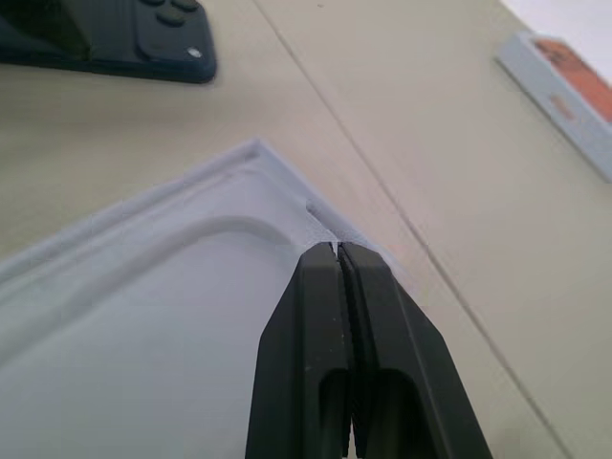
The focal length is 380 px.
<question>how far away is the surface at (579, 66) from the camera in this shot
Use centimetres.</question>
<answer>35.8 cm</answer>
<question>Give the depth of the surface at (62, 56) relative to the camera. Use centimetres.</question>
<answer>17.5 cm</answer>
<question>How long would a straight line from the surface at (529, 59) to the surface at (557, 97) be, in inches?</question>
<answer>1.7 in</answer>
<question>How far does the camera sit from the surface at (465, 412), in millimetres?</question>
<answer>55 mm</answer>
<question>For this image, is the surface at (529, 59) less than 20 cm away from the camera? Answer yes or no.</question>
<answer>no</answer>
